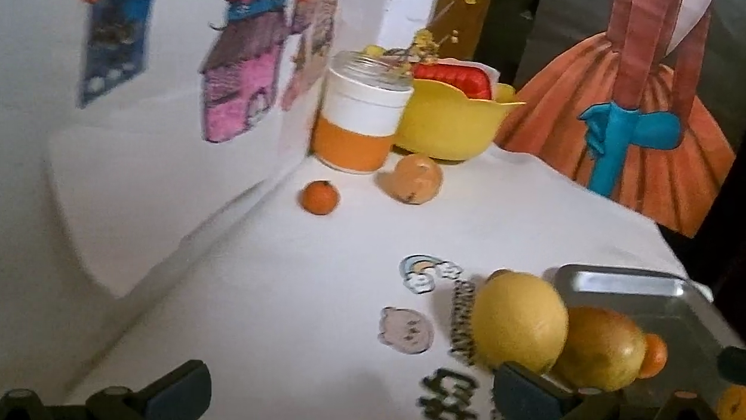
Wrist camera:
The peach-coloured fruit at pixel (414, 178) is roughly 45 mm across.
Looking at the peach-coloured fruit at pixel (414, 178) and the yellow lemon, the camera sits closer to the yellow lemon.
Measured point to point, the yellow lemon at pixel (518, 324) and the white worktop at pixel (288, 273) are 140 mm apart.
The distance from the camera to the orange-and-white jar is 393 mm.
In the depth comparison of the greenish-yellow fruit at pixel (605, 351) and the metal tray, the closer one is the greenish-yellow fruit.
